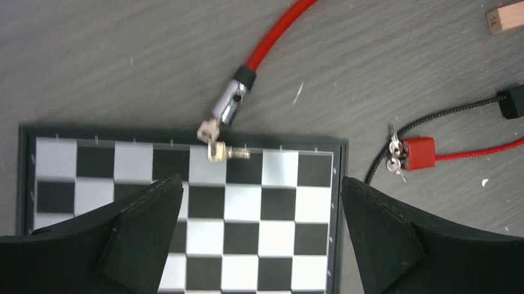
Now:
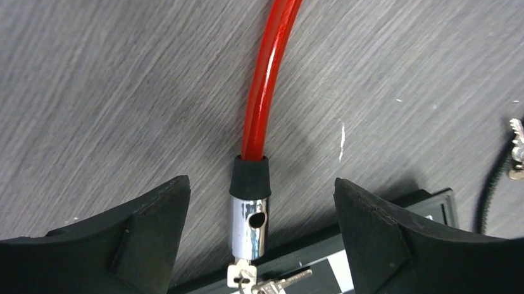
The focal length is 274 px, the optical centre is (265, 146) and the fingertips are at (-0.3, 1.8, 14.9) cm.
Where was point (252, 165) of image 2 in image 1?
[249, 70]
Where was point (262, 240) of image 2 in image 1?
[233, 114]
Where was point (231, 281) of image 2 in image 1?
[200, 132]
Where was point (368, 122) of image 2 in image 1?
[315, 88]
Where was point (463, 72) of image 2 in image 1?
[372, 87]
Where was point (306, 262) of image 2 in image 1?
[250, 146]
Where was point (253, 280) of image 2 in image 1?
[214, 138]
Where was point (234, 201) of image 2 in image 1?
[231, 81]
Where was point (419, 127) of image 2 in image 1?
[342, 106]
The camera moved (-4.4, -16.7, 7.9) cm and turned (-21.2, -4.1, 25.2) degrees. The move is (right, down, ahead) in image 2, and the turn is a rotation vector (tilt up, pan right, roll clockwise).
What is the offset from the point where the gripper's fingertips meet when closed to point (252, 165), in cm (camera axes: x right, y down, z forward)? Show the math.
In image 1: (249, 70)
Lens distortion: small
Without the rotation = (249, 70) rotated by (21.2, 4.1, -25.2) degrees = (206, -40)
Parallax in y = -40 - 165 = -205 px
Pixels from centre = -40 - 146 = -186 px
Depth = (focal length × move down - pixels from centre × move ahead) / parallax = (274 × (-16.7) - (-186) × 7.9) / (-205) = (-4575.8 - (-1469.4)) / (-205) = -3106.4 / (-205) = 15.2 cm
Right of the camera = (x - centre x) × depth / focal length = (252 - 265) × 15.2 / 274 = -0.7 cm
Down from the camera = (y - centre y) × depth / focal length = (165 - 146) × 15.2 / 274 = 1.1 cm
From the fingertips = (right, down, depth) - fingertips = (-0.7, 1.1, 15.2) - (-0.3, 1.8, 14.9) = (-0.4, -0.7, 0.3) cm
Would closing now pinch that exact spot? maybe
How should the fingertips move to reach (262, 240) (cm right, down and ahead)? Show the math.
In image 1: (233, 114)
Lens distortion: small
Without the rotation = (233, 114) rotated by (21.2, 4.1, -25.2) degrees = (215, 21)
Parallax in y = 21 - 240 = -219 px
Pixels from centre = 21 - 146 = -125 px
Depth = (focal length × move down - pixels from centre × move ahead) / parallax = (274 × (-16.7) - (-125) × 7.9) / (-219) = (-4575.8 - (-987.5)) / (-219) = -3588.3 / (-219) = 16.4 cm
Right of the camera = (x - centre x) × depth / focal length = (262 - 265) × 16.4 / 274 = -0.2 cm
Down from the camera = (y - centre y) × depth / focal length = (240 - 146) × 16.4 / 274 = 5.6 cm
From the fingertips = (right, down, depth) - fingertips = (-0.2, 5.6, 16.4) - (-0.3, 1.8, 14.9) = (0.1, 3.8, 1.5) cm
Would closing now pinch that exact spot? no
